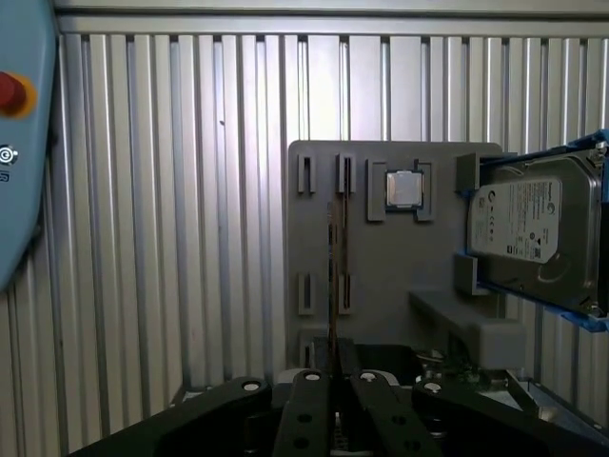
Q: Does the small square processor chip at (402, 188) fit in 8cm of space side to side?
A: yep
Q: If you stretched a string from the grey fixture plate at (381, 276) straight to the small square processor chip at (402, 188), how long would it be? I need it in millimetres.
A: 84mm
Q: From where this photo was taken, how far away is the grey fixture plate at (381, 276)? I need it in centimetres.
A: 36cm
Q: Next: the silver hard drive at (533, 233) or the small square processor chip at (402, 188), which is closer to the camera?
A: the silver hard drive
